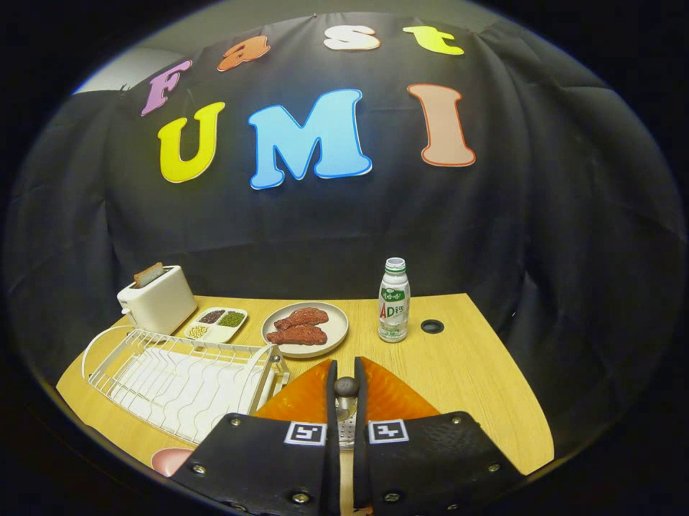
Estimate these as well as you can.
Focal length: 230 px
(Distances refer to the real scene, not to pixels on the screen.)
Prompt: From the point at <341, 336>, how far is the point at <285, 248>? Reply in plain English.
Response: I'd say 0.311 m.

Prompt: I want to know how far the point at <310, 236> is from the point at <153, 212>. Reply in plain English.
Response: Around 0.612 m.

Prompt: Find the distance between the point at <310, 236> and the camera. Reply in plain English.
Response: Somewhere near 0.591 m.

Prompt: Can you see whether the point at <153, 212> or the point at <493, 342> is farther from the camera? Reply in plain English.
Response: The point at <153, 212> is further.

